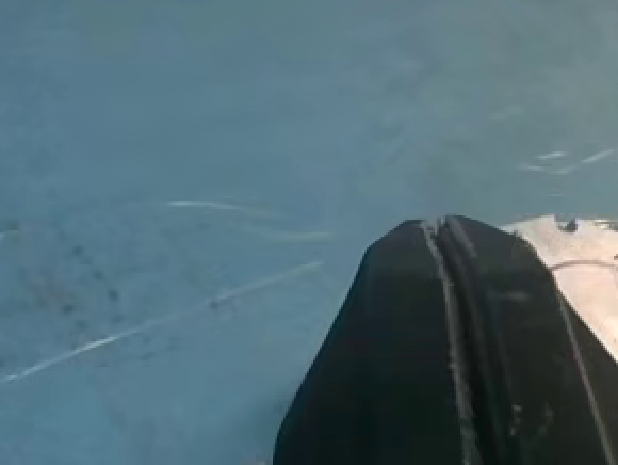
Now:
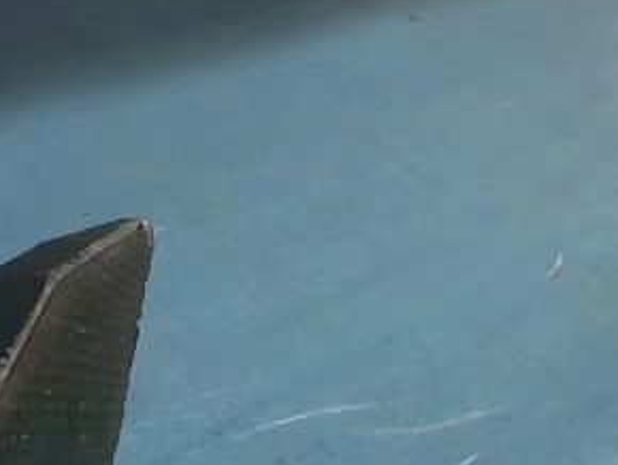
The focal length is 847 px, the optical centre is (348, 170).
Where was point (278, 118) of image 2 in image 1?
out of view
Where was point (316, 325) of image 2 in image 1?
[200, 141]
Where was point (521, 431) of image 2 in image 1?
[356, 252]
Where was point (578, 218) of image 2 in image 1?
[415, 117]
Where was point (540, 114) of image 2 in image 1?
[393, 32]
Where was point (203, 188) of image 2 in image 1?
[104, 11]
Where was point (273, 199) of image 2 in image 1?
[166, 37]
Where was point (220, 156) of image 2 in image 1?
out of view
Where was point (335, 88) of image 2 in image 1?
out of view
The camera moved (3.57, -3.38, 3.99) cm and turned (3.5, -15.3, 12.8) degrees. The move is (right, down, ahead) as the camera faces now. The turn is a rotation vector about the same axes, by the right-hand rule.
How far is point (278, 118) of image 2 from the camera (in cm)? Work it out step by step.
In image 1: out of view, so can't triangulate
Estimated depth ~ 33.8 cm
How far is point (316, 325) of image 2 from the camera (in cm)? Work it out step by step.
In image 1: (200, 141)
Lens distortion: small
Corrected for the turn = (200, 141) rotated by (-3.5, 15.3, -12.8) degrees = (429, 201)
Parallax in y = 201 - 325 = -124 px
Pixels from centre = 201 - 170 = 31 px
Depth = (focal length * move down - pixels from centre * move ahead) / parallax = (847 * (-3.38) - 31 * 3.99) / (-124) = (-2862.86 - 123.69) / (-124) = -2986.55 / (-124) = 24.1 cm
